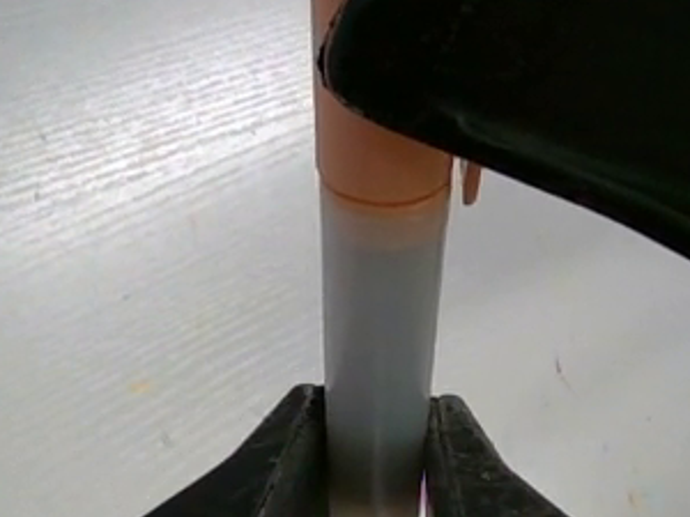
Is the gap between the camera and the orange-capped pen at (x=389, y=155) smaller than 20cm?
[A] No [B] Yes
[B] Yes
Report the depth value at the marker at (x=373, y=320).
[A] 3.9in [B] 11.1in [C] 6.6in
[A] 3.9in
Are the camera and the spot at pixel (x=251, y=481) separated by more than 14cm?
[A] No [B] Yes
[A] No
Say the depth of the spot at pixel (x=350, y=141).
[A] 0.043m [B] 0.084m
[B] 0.084m
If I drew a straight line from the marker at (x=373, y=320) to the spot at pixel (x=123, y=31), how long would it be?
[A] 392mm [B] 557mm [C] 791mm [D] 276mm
[D] 276mm
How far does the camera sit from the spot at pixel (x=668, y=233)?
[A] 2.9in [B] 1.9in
[A] 2.9in
